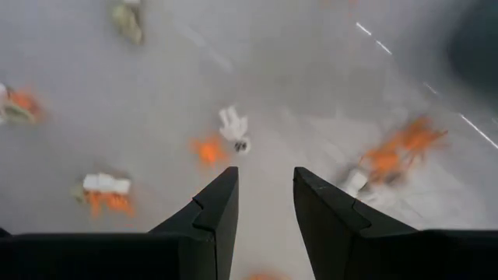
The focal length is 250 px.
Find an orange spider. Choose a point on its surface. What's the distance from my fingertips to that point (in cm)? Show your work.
Where the fingertips would meet: pixel (271, 182), depth ~ 10.9 cm
Orange spider: pixel (208, 148), depth ~ 19.7 cm
Ahead = object depth - fingertip depth = 19.7 - 10.9 = 8.8 cm
Right of the fingertips ~ -4.1 cm
Down from the fingertips ~ -1.1 cm
Total distance = sqrt(ahead**2 + right**2 + down**2) = sqrt(8.8**2 + (-4.1)**2 + (-1.1)**2) = 9.8 cm
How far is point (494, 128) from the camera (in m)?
0.15
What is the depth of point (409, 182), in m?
0.18
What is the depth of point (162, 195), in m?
0.22
